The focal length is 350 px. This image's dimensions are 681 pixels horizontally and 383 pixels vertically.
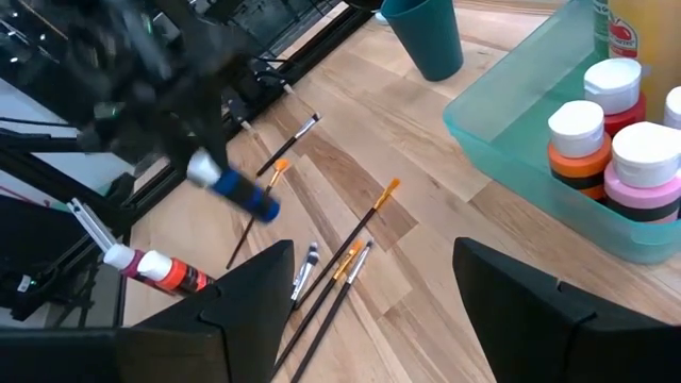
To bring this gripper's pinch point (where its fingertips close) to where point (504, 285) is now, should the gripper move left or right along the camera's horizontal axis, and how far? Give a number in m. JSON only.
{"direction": "right", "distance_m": 0.025}

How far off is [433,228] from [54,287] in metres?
0.78

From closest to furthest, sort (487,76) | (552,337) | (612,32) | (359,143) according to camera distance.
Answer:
(552,337), (612,32), (487,76), (359,143)

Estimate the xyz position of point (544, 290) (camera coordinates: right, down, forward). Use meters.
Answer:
(0.040, 0.020, 0.069)

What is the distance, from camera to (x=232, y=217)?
1.670 feet

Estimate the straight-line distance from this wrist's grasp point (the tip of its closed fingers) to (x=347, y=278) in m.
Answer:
0.23

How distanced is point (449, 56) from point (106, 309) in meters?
0.63

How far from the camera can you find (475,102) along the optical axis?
31.2cm

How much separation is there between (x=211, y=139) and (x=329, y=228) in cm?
15.8

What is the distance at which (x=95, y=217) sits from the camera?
613mm

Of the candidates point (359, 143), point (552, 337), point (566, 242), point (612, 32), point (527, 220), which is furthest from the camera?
point (359, 143)

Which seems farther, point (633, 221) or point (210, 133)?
point (210, 133)

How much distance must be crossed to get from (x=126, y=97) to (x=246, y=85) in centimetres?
39.7

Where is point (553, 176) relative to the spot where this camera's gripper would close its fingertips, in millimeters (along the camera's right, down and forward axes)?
(128, -28, 119)

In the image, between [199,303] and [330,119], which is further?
[330,119]

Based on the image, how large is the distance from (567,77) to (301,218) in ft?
1.07

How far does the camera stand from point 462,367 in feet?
0.79

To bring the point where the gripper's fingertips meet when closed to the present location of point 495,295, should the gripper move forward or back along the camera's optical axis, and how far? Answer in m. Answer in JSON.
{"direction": "back", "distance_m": 0.028}

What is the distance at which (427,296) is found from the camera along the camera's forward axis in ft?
0.93

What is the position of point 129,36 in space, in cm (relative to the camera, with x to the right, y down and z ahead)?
(-16.6, -11.8, 26.0)

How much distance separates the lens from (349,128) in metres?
0.49

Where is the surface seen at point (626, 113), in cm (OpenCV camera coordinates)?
(16.8, -4.7, 20.5)

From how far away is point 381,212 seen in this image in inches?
14.36

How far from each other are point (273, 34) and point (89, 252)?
3.19 meters

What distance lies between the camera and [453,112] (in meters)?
0.31

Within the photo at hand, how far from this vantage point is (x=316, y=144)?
20.01 inches

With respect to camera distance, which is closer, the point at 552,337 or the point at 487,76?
the point at 552,337
